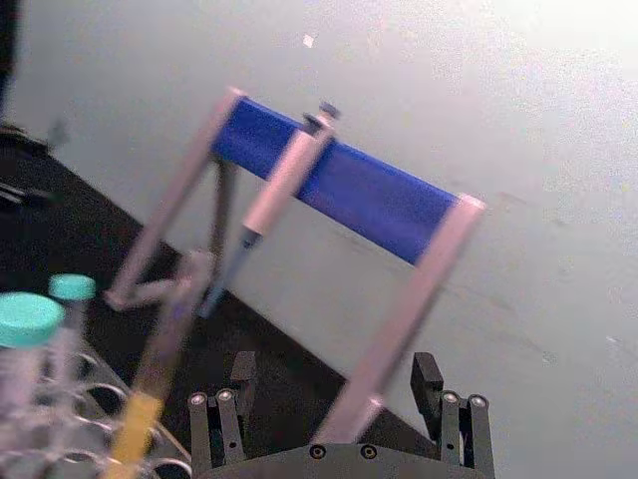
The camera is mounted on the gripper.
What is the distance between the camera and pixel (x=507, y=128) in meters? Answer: ~0.400 m.
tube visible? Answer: Yes.
